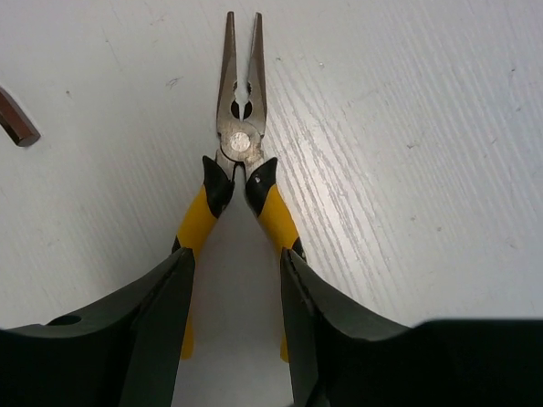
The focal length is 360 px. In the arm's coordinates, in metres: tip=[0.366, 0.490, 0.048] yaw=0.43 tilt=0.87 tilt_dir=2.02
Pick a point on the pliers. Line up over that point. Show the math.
Pliers: pixel (240, 142)
Spot straight below the gripper: (239, 251)
Error right in the image ≈ 0.001 m
Error up in the image ≈ 0.050 m
Image right, in the arm's axes = (cos(yaw), sin(yaw)) = (cos(0.43), sin(0.43)) = (0.909, 0.417)
Image up, in the arm's axes = (-sin(yaw), cos(yaw)) = (-0.417, 0.909)
Move = error right * image right + error up * image up = 0.001 * (0.909, 0.417) + 0.050 * (-0.417, 0.909) = (-0.020, 0.046) m
New position = tip + move = (0.366, 0.490) + (-0.020, 0.046) = (0.346, 0.536) m
Distance to move = sqrt((-0.020)^2 + 0.046^2) = 0.050 m
Already lined up (within 0.02 m)? 0.050 >= 0.02, so no
